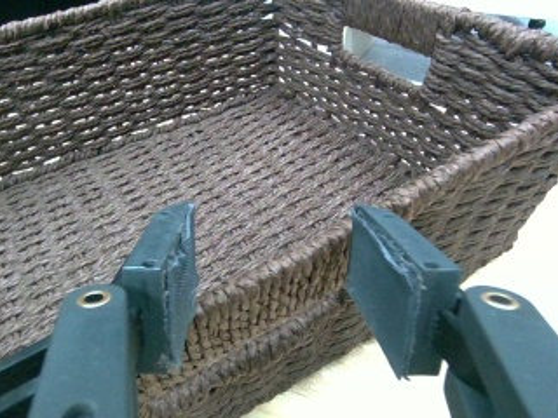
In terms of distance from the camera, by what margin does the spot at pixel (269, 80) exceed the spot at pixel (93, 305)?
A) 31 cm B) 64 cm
A) 31 cm
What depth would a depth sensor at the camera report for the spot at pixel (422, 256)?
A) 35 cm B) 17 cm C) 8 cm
C) 8 cm
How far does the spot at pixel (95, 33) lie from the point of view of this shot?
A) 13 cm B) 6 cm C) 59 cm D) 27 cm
D) 27 cm
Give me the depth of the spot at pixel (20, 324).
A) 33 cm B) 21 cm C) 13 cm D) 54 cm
B) 21 cm
